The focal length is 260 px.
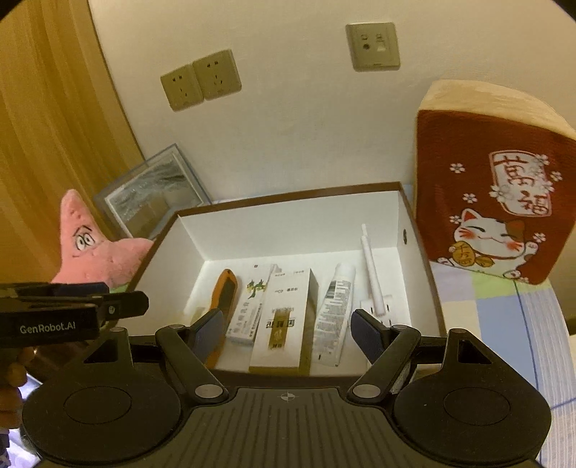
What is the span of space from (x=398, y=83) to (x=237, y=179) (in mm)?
393

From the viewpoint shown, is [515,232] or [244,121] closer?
[515,232]

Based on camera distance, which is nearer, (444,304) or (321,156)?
(444,304)

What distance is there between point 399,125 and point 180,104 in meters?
0.440

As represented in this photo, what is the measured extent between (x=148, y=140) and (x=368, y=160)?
502 millimetres

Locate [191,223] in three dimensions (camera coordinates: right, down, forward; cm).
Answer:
(-15.3, -4.1, 41.1)

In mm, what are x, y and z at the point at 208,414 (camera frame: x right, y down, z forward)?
(-17, 36, 48)

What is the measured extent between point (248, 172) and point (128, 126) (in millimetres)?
325

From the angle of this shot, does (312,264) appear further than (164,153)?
No

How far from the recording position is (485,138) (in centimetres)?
20.6

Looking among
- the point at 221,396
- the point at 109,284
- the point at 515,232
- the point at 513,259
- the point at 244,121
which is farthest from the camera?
the point at 244,121

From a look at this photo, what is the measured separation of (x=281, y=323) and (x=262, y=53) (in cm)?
44.4

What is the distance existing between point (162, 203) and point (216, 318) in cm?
49.1

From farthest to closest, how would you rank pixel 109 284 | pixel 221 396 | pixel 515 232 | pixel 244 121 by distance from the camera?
1. pixel 244 121
2. pixel 109 284
3. pixel 515 232
4. pixel 221 396

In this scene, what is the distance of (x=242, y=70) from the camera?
41.4 centimetres

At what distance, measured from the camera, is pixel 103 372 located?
5.4cm

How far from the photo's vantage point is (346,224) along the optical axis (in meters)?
0.373

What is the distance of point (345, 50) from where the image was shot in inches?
14.10

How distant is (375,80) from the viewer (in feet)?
1.260

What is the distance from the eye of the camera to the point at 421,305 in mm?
237

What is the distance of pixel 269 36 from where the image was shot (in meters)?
0.362

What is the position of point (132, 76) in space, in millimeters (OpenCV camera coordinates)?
(-344, -383, 432)

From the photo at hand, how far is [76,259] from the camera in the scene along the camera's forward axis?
333 mm
